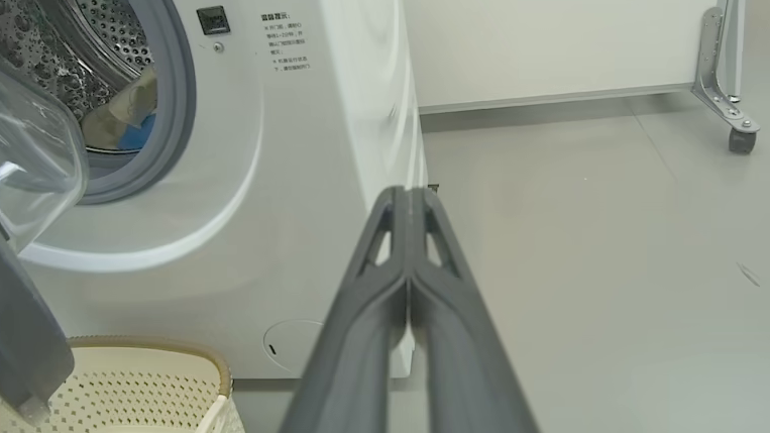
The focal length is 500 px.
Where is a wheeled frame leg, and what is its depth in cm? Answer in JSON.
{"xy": [745, 127], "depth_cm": 88.6}
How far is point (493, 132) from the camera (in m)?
1.136
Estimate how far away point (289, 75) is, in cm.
39.1
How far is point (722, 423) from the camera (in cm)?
52.4
